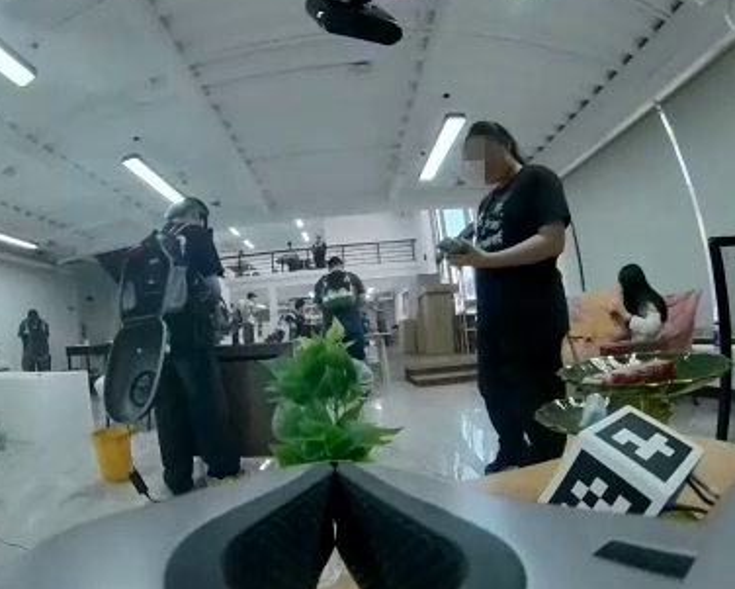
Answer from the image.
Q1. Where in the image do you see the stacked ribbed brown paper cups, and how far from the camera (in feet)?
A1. I can't tell, because I don't see any stacked ribbed brown paper cups.

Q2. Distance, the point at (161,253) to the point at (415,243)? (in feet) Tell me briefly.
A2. Roughly 15.4 feet in a straight line.

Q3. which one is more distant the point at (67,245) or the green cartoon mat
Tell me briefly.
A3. This image doesn't seem to have a green cartoon mat in it.

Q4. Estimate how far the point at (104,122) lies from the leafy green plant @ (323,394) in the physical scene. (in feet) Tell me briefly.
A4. About 10.9 feet, straight-line.

